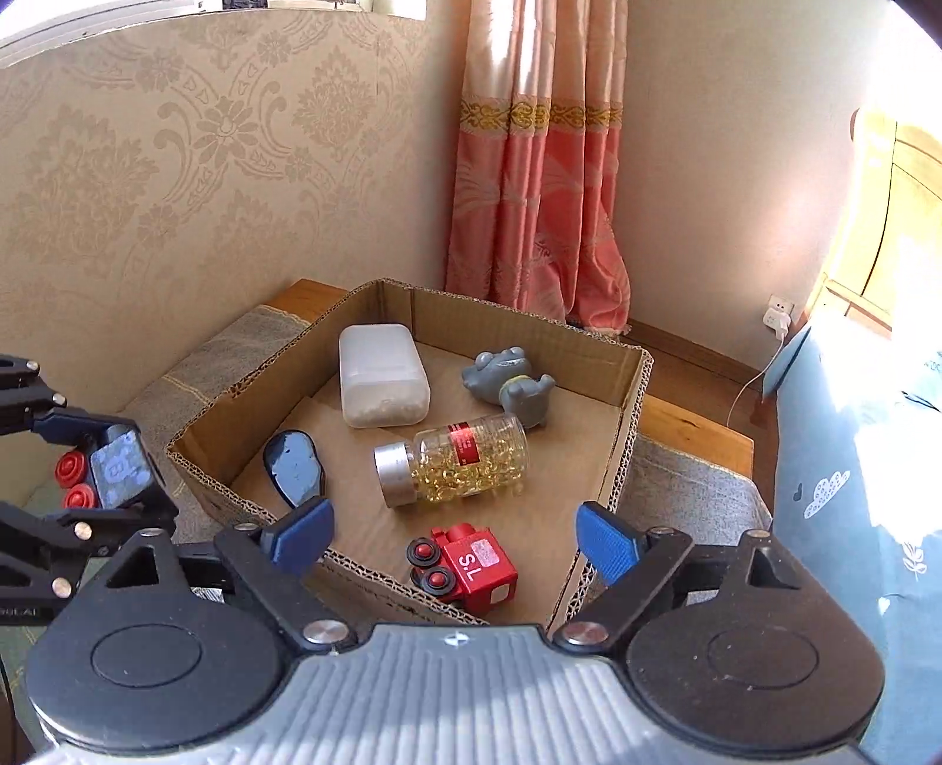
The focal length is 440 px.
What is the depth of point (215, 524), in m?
0.280
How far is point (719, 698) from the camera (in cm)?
3.7
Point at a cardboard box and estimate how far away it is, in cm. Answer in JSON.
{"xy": [580, 455], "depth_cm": 32.2}
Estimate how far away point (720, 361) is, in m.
1.260
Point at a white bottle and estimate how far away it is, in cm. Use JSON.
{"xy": [384, 383], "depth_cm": 30.6}
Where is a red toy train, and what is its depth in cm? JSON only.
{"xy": [463, 566], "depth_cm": 22.2}
